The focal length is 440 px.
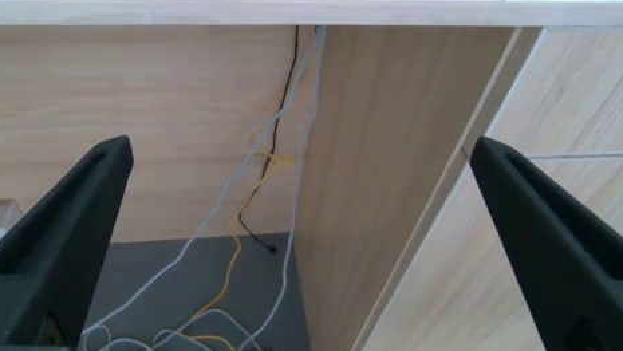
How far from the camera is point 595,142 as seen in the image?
1.477ft

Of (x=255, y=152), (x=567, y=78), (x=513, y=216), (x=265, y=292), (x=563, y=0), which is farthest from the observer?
(x=265, y=292)

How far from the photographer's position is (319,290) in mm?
965

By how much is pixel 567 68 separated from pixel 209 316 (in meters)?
0.948

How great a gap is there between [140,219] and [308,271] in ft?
1.486

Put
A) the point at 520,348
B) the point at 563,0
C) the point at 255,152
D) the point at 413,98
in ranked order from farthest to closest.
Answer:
1. the point at 255,152
2. the point at 520,348
3. the point at 413,98
4. the point at 563,0

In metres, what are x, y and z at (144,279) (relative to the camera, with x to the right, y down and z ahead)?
(-0.434, 0.269, 1.103)

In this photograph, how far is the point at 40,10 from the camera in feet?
0.789

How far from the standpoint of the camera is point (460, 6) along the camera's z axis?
0.298m

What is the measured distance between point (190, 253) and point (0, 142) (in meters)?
0.523

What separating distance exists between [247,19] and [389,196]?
1.155ft

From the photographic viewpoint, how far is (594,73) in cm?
37.9

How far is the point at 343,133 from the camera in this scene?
0.737 m

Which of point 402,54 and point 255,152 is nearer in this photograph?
point 402,54

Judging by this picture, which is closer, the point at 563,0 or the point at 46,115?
the point at 563,0

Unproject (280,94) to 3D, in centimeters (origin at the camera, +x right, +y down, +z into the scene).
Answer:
(-6.5, -16.2, 88.5)

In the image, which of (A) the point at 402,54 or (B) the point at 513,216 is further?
(A) the point at 402,54

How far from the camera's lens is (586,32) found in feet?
1.120

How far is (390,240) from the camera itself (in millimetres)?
576

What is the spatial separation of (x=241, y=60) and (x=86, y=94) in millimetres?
307

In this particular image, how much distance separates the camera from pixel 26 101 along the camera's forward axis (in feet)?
2.597

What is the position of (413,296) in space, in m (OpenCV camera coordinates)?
(0.130, 0.158, 0.590)

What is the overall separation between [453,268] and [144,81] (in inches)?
24.61
